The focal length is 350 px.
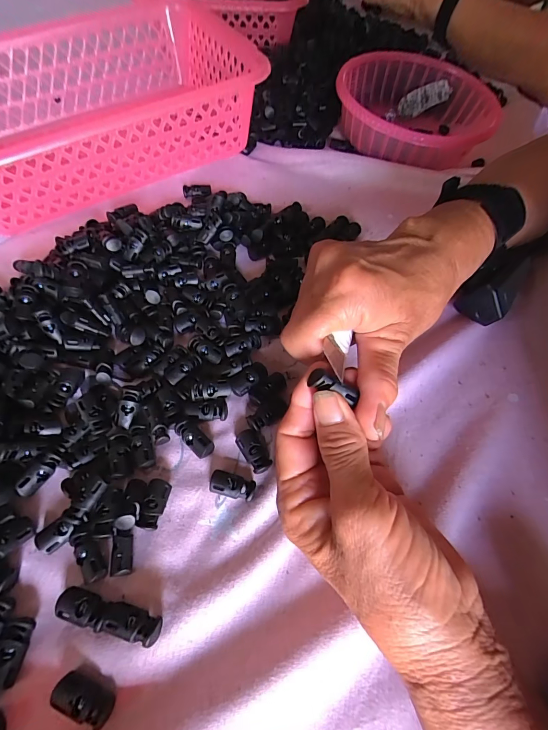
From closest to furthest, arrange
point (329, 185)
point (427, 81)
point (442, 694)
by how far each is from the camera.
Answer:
point (442, 694)
point (329, 185)
point (427, 81)

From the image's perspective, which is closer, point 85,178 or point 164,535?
point 164,535

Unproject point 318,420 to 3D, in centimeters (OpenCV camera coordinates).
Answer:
(2.3, 2.8, 18.1)

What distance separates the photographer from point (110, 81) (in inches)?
15.48

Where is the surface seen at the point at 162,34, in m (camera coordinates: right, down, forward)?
(-0.123, -0.365, 0.391)

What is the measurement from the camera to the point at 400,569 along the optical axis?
0.14 metres

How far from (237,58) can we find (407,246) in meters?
0.27

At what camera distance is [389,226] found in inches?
13.53

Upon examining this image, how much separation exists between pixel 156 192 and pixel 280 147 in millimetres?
144

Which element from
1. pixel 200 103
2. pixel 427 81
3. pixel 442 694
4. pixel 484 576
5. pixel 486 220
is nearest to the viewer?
pixel 442 694

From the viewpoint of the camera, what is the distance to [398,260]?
20.4 cm

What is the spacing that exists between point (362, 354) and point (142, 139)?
0.871 feet

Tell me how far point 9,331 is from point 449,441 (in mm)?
302

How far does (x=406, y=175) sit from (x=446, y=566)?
0.36 metres

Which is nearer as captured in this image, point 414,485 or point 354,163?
point 414,485

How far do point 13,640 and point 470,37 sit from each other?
0.77 meters

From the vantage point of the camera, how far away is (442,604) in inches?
5.45

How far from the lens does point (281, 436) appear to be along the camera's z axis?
0.626 ft

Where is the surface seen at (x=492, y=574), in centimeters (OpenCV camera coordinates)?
(12.2, 11.7, 19.8)

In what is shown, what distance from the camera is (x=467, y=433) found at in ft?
0.78

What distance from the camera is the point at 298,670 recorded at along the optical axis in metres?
0.17

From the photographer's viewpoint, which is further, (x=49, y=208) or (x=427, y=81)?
(x=427, y=81)

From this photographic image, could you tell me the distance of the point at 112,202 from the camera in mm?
339
